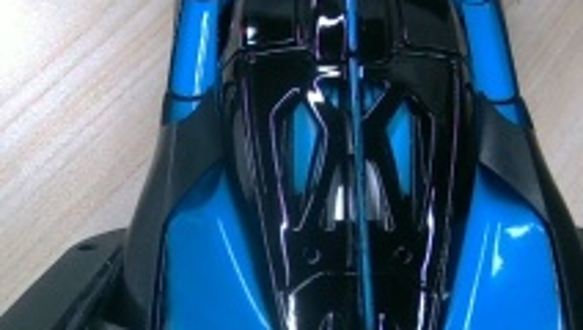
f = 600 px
**How far apart are the point at (204, 303) and the point at (416, 119) in real space, point to point?**
That's roughly 37mm.

**Estimate the distance between the camera and the point at (565, 166).**
Roughly 127mm from the viewpoint.

**How far is the point at (204, 303) from me, looking through this camera?**
70mm, roughly.

**What depth does the camera see the point at (562, 229) at?**
It's roughly 75mm from the lens.

